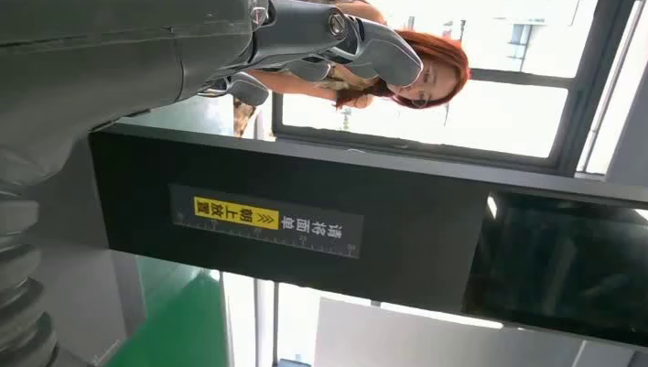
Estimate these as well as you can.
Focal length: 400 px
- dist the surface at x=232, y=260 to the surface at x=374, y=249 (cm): 16.0
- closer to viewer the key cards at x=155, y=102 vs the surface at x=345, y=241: not visible
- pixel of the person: x=444, y=74
